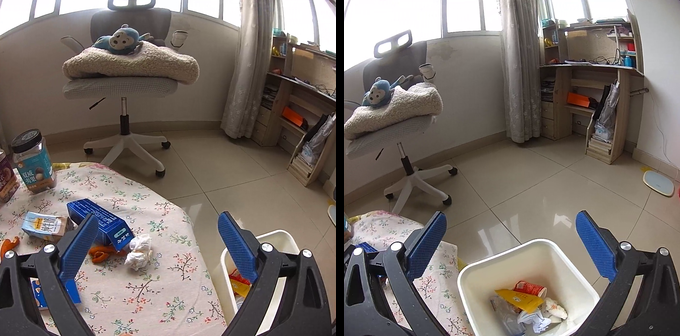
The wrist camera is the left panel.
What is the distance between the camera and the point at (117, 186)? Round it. Around 44 cm
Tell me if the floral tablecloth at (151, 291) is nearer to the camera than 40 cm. Yes
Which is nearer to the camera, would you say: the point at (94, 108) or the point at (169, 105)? The point at (94, 108)
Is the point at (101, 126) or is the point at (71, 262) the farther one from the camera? The point at (101, 126)
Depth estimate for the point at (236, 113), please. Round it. Around 119 cm
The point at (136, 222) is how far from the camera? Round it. Around 33 cm
